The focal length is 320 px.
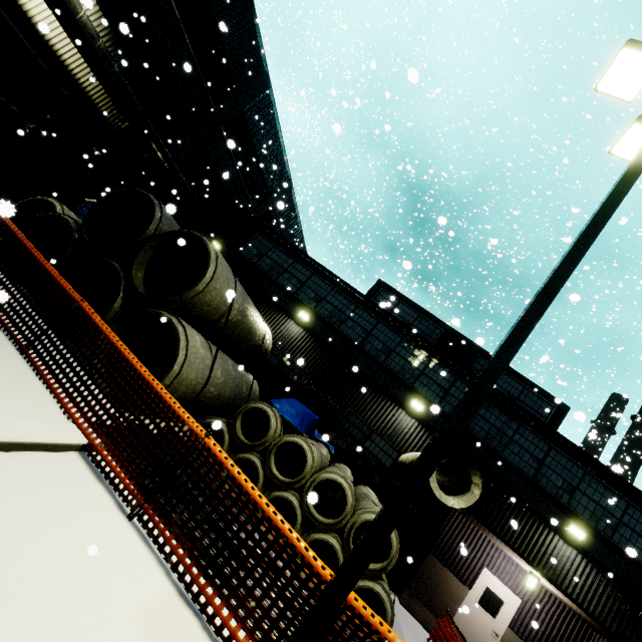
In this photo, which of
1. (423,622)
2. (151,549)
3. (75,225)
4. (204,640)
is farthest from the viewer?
(423,622)

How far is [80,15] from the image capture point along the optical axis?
425 inches

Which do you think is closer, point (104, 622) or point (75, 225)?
point (104, 622)

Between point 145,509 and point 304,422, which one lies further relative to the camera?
point 304,422

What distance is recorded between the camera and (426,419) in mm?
12258

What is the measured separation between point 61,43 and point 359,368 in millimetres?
16632

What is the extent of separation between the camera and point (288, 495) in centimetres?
655

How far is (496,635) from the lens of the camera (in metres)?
11.3

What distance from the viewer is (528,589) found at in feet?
38.2

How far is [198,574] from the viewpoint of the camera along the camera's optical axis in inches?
136

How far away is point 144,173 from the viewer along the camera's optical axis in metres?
16.8

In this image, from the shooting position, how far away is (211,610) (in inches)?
140

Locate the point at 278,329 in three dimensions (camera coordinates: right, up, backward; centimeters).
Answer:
(-189, -38, -1420)

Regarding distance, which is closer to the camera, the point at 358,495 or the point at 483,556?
the point at 358,495

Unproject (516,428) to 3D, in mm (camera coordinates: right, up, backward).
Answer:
(7298, -4034, -12008)

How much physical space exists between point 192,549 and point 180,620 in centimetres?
59

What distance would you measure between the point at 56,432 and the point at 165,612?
228 centimetres

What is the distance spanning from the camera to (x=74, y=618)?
242 centimetres

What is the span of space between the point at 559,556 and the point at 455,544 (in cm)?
334

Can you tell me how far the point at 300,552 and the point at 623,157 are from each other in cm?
867

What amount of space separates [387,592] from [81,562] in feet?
17.4

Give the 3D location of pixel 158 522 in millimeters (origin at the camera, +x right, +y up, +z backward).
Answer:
(-1872, -2324, -3709)

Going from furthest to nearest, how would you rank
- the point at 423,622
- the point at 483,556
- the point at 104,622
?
the point at 483,556 → the point at 423,622 → the point at 104,622
